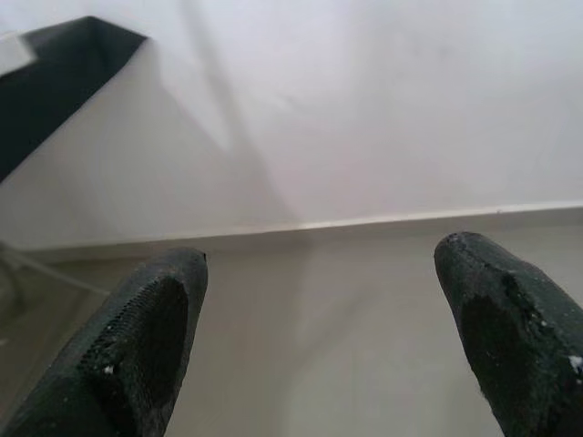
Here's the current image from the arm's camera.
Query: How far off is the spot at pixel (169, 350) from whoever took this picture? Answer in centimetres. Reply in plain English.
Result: Measured from the camera, the spot at pixel (169, 350) is 7.7 centimetres away.
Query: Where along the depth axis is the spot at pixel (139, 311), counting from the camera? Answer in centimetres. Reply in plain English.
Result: Along the camera's viewing axis, the spot at pixel (139, 311) is 6.6 centimetres out.
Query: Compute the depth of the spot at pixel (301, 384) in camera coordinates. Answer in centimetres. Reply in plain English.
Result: The range from the camera to the spot at pixel (301, 384) is 82.0 centimetres.
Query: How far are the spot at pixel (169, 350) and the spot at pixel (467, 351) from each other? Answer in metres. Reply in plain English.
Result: Measured in 3D, the distance from the spot at pixel (169, 350) to the spot at pixel (467, 351) is 0.065 metres.
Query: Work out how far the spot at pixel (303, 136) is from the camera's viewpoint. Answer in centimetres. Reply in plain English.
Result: The spot at pixel (303, 136) is at a depth of 82.4 centimetres.
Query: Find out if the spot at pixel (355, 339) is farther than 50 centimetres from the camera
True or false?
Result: true
